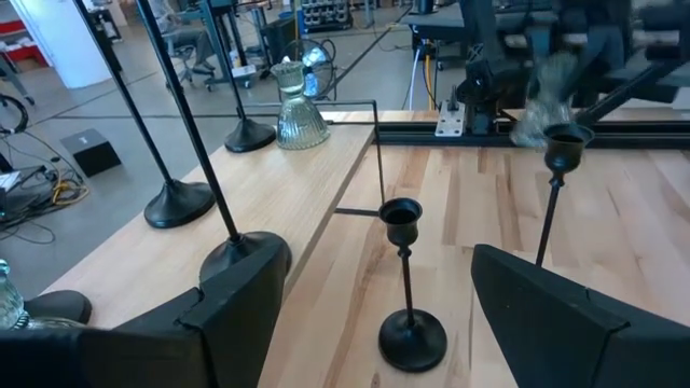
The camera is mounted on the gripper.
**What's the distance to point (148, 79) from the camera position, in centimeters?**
That's 503.8 centimeters.

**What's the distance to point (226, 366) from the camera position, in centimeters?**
That's 6.8 centimeters.

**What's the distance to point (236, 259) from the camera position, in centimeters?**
That's 24.0 centimeters.

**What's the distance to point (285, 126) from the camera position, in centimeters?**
That's 42.3 centimeters.

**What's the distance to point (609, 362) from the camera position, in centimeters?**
That's 5.8 centimeters.

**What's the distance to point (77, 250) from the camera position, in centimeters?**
That's 200.1 centimeters.

